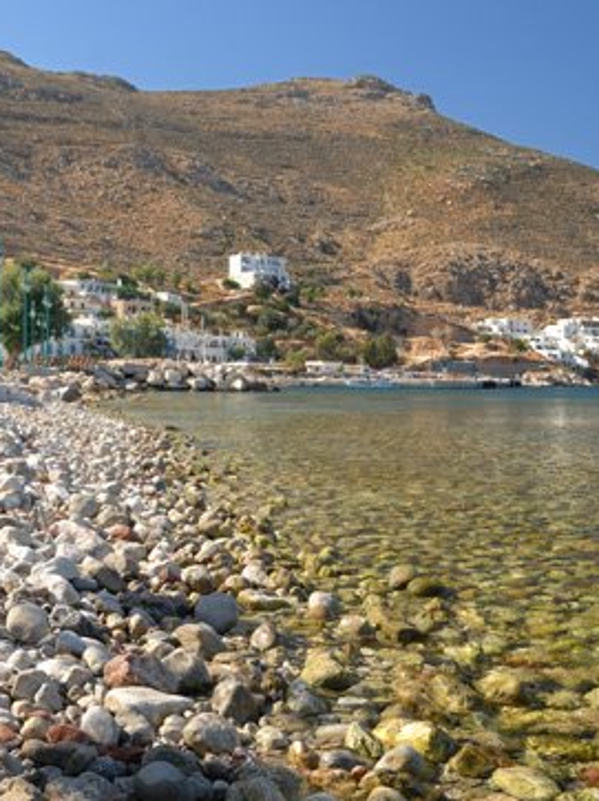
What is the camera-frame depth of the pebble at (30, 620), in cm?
573.8
